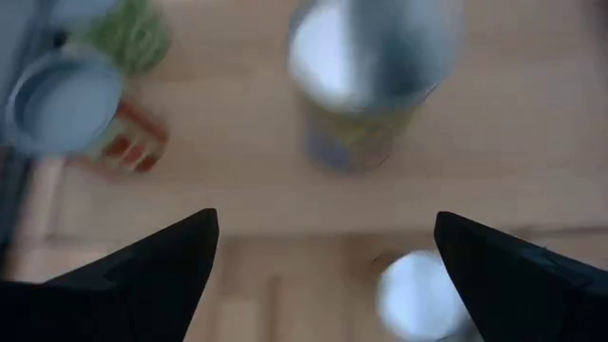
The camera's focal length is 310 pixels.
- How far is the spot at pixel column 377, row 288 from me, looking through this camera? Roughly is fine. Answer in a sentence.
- It's about 325 millimeters away.
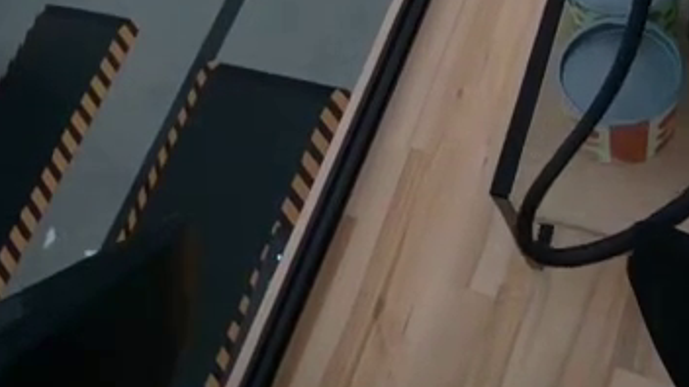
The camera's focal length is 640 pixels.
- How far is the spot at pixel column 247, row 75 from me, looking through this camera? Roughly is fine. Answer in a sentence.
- It's about 1810 millimeters away.
